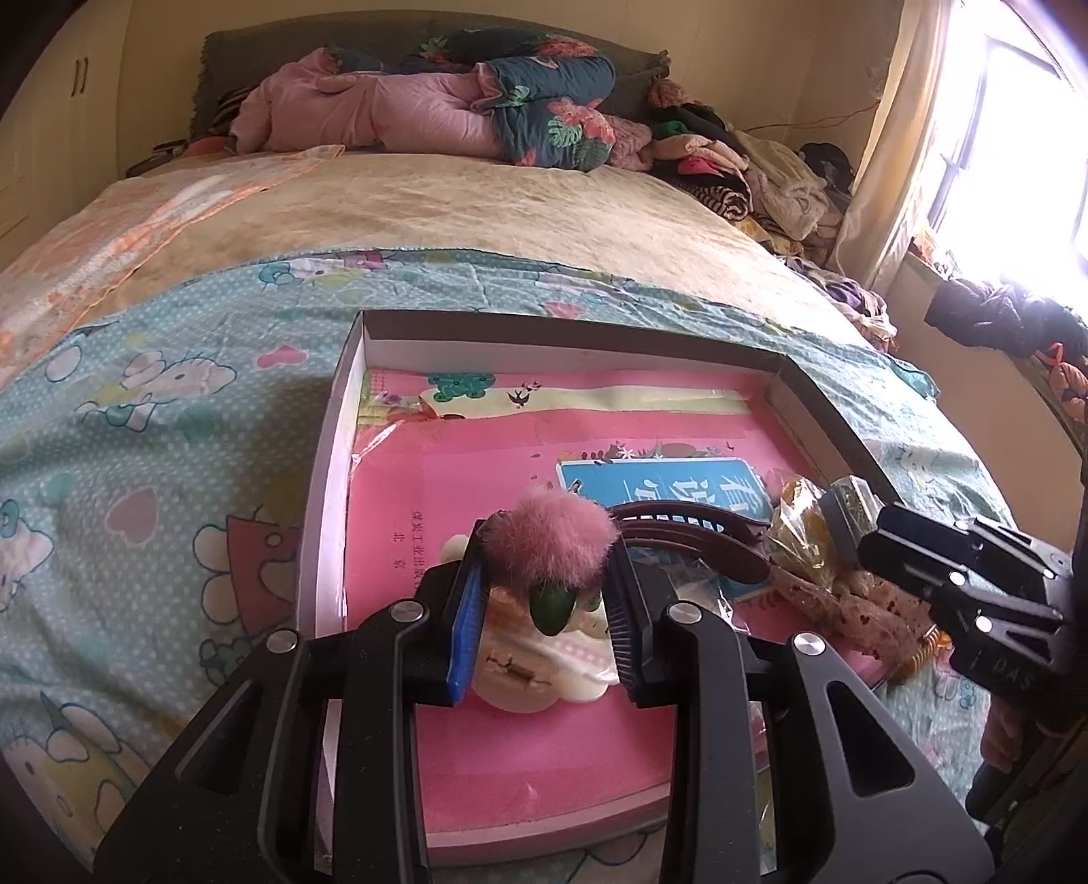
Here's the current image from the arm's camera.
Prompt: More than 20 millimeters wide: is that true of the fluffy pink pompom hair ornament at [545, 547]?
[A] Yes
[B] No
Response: A

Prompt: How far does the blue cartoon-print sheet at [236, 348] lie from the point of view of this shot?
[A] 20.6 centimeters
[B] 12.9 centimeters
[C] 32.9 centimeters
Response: A

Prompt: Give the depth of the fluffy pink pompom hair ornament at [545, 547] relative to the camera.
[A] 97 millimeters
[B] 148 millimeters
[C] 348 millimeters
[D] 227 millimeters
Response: A

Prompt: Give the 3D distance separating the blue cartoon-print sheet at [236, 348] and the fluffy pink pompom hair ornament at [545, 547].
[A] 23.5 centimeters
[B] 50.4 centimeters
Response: A

